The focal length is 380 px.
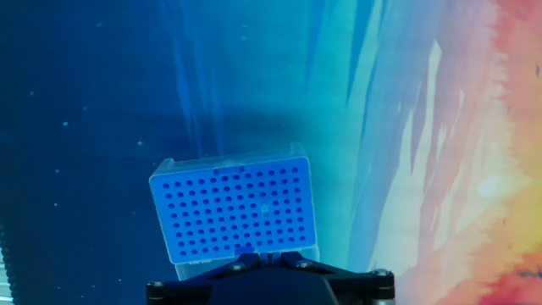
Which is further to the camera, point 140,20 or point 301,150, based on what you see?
point 301,150

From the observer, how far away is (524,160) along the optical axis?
0.330 meters

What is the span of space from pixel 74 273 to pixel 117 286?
0.041 meters

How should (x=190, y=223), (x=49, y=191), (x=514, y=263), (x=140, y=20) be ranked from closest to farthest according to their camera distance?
(x=140, y=20) → (x=190, y=223) → (x=49, y=191) → (x=514, y=263)

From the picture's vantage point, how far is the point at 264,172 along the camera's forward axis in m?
0.291

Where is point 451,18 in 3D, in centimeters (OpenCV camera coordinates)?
(13.2, -10.4, 28.6)

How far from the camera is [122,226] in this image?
342mm

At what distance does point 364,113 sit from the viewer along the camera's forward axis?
31.1cm

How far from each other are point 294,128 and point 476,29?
0.512 feet

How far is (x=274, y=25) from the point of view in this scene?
0.285 m

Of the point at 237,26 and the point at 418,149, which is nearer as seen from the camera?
the point at 237,26

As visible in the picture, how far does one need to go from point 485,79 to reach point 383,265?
0.613ft

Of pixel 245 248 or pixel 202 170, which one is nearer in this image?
pixel 202 170

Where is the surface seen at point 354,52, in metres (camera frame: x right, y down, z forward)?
(0.061, -0.081, 0.293)

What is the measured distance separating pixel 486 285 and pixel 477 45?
0.766 feet

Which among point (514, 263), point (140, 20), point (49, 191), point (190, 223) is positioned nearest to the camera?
point (140, 20)

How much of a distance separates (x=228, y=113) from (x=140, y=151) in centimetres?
8.0

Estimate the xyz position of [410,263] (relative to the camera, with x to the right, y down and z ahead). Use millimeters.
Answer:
(129, 101, 365)

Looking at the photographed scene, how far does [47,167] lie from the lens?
1.052 feet

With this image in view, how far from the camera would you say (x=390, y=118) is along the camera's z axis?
1.027 feet

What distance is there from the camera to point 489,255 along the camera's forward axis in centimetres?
36.5

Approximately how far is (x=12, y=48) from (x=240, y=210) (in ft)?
0.690

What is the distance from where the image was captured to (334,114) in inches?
12.22
